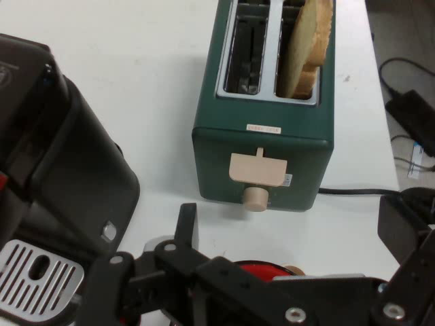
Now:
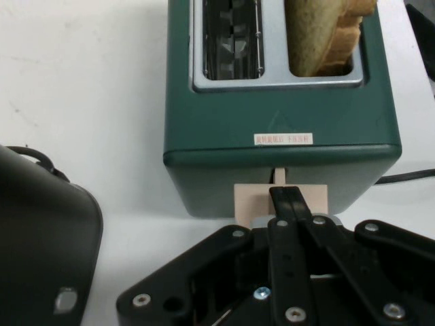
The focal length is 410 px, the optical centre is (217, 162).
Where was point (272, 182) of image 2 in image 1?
[255, 155]
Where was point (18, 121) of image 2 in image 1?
hidden
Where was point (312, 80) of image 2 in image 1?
[286, 100]
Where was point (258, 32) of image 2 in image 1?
[260, 72]
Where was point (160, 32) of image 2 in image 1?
[200, 74]
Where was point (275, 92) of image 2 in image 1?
[263, 103]
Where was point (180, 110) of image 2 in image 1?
[206, 106]
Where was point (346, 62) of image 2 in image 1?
[309, 94]
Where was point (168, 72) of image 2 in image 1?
[203, 85]
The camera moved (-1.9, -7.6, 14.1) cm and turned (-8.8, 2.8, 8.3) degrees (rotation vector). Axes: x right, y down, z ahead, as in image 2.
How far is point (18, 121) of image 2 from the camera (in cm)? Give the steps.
Match in image 1: hidden, so can't triangulate
Depth by eye ≈ 40.3 cm
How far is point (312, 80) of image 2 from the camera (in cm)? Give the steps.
Match in image 1: (286, 100)
Lens distortion: small
Corrected for the turn = (286, 100) rotated by (8.8, -2.8, -8.3) degrees = (253, 26)
Parallax in x = 253 - 312 = -59 px
Pixels from centre = 253 - 217 = 36 px
Depth = (focal length · move right - pixels from centre · move ahead) / parallax = (410 · (-1.9) - 36 · 14.1) / (-59) = (-779 - 507.6) / (-59) = -1286.6 / (-59) = 21.8 cm
